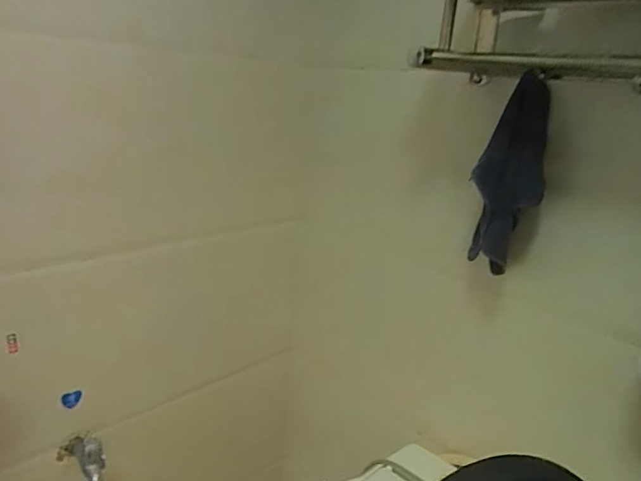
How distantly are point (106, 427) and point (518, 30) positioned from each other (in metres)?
0.873

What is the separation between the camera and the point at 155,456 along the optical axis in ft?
2.907

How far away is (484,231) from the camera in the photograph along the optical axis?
623 mm

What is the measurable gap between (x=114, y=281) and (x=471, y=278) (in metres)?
0.522

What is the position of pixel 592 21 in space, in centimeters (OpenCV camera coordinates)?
(32.3, -26.0, 57.0)

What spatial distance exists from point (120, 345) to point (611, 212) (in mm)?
729

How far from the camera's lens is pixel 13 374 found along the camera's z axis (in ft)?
2.226

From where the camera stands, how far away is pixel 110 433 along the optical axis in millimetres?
815

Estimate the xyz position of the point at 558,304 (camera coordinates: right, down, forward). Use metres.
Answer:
(0.324, 0.087, 0.653)

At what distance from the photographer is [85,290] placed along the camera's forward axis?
69.5 cm

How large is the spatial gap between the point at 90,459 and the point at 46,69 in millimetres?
542

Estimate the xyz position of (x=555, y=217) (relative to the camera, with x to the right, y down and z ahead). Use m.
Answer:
(0.310, -0.031, 0.634)

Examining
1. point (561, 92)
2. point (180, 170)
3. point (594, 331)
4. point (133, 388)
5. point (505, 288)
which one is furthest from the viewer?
point (180, 170)

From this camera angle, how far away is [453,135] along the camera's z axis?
854mm

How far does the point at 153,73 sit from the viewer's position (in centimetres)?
67.7

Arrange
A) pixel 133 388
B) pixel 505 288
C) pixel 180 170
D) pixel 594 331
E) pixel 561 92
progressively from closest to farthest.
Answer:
pixel 561 92 < pixel 594 331 < pixel 505 288 < pixel 133 388 < pixel 180 170

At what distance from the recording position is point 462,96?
28.33 inches

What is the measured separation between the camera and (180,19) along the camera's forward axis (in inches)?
20.58

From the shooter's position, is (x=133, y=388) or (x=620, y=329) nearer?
(x=620, y=329)

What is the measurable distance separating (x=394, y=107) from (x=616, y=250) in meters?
0.387

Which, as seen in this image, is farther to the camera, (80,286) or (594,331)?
(80,286)

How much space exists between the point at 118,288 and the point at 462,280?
51.1cm

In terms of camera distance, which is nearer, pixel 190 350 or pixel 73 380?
pixel 73 380
